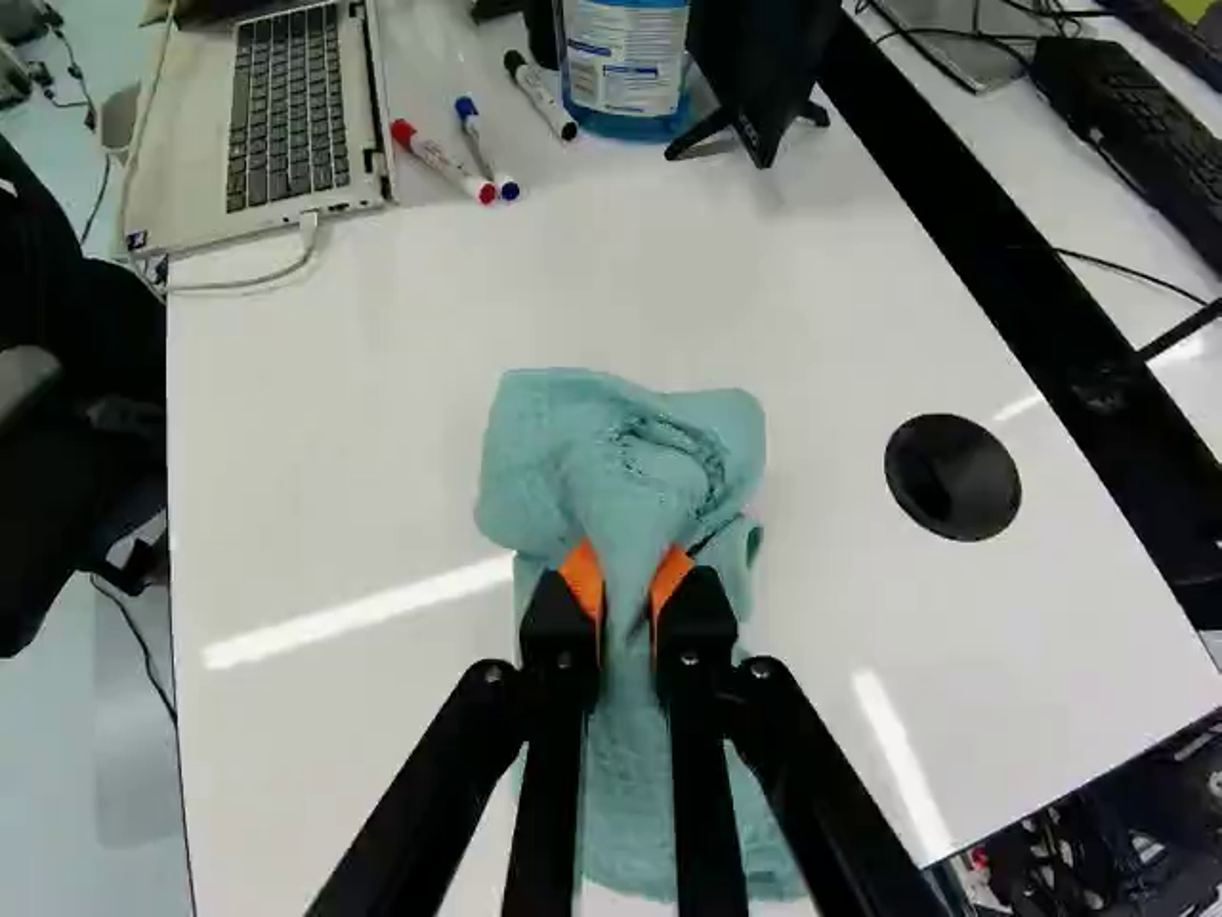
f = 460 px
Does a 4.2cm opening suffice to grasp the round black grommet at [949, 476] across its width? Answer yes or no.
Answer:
no
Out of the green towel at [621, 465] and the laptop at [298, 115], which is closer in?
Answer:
green towel
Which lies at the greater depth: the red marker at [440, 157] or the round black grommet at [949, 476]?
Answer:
red marker
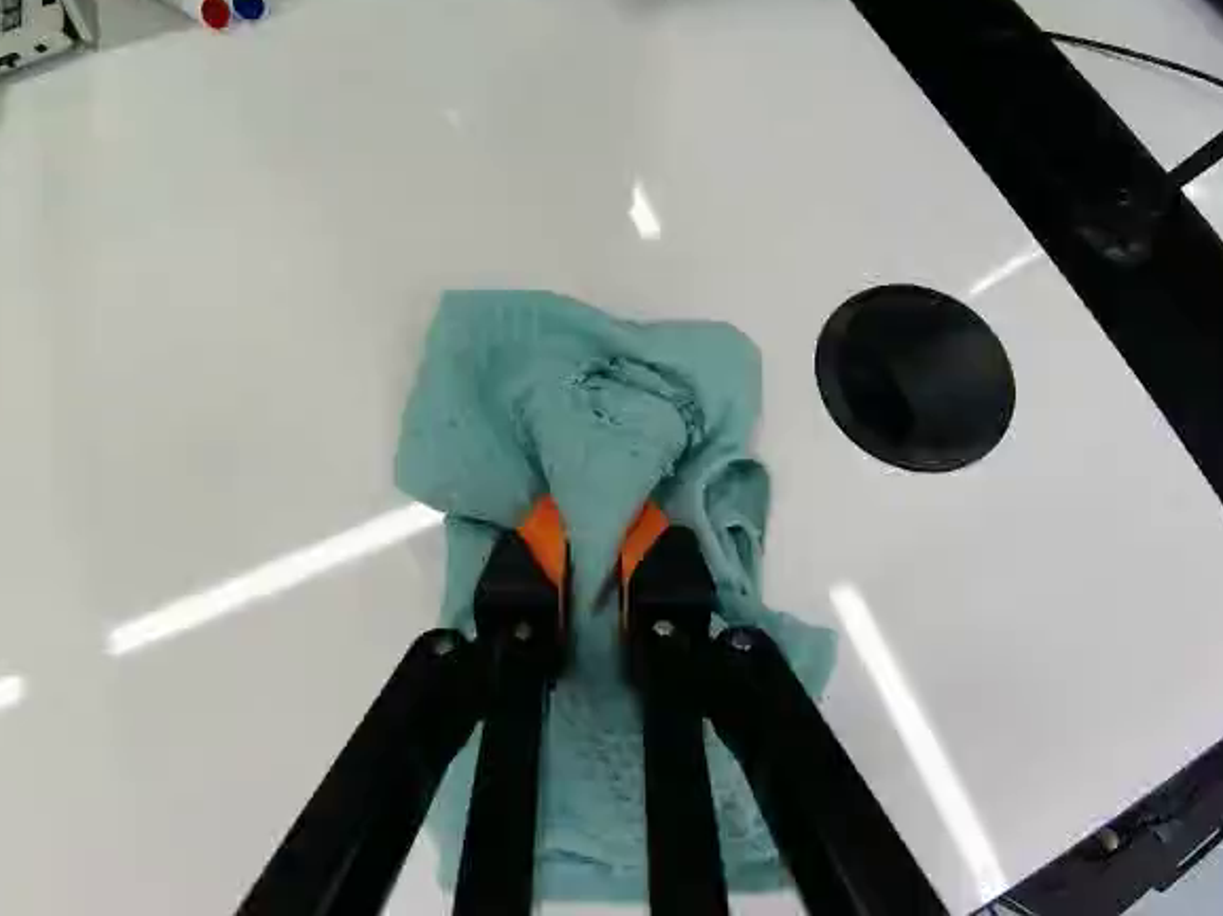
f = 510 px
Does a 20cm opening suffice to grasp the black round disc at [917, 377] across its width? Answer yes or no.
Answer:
yes
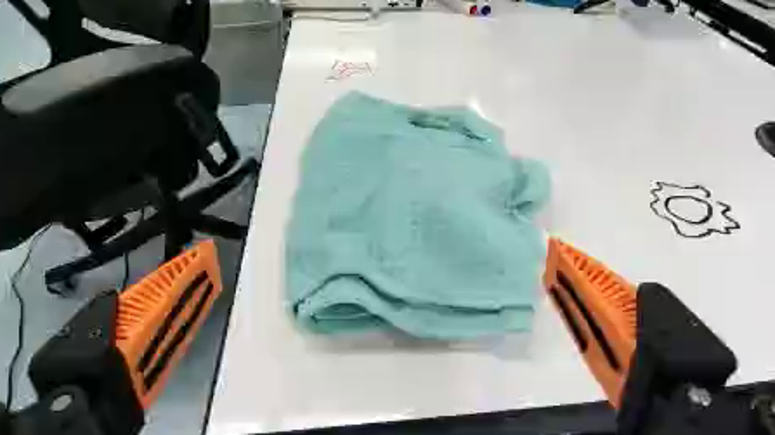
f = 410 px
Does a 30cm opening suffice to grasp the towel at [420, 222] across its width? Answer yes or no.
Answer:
yes
